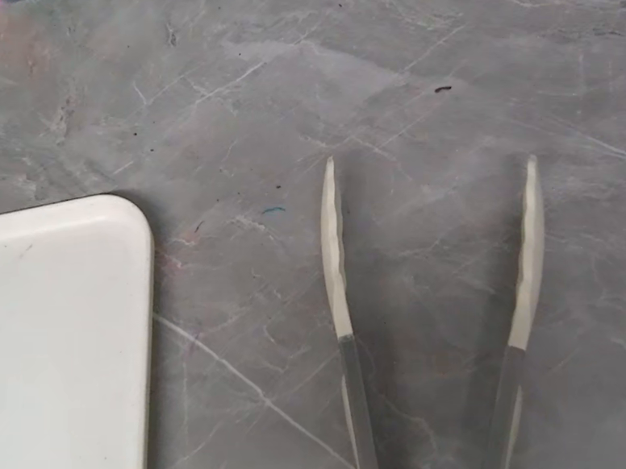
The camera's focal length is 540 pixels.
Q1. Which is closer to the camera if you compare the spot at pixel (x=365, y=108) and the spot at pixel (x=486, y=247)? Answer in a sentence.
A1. Of the spot at pixel (x=365, y=108) and the spot at pixel (x=486, y=247), the lower depth value goes to the spot at pixel (x=486, y=247).

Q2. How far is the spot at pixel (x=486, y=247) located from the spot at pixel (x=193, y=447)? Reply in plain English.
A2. Straight-line distance, the spot at pixel (x=486, y=247) to the spot at pixel (x=193, y=447): 16.4 cm.

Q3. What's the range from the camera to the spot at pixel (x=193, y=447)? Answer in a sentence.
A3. The spot at pixel (x=193, y=447) lies at roughly 24.1 cm from the camera.

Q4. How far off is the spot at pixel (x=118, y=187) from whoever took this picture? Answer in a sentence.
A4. As far as I can tell, the spot at pixel (x=118, y=187) is 32.2 cm from the camera.

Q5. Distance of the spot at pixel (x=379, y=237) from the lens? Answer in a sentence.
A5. Relative to the camera, the spot at pixel (x=379, y=237) sits at a depth of 28.0 cm.

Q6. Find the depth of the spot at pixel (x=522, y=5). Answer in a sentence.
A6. Measured from the camera, the spot at pixel (x=522, y=5) is 34.3 cm away.

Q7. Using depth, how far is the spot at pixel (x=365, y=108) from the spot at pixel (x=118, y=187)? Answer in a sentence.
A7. A straight line from the spot at pixel (x=365, y=108) to the spot at pixel (x=118, y=187) would be 15.3 cm long.

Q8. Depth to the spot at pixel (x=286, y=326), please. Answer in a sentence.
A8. The camera sees the spot at pixel (x=286, y=326) at a depth of 26.3 cm.

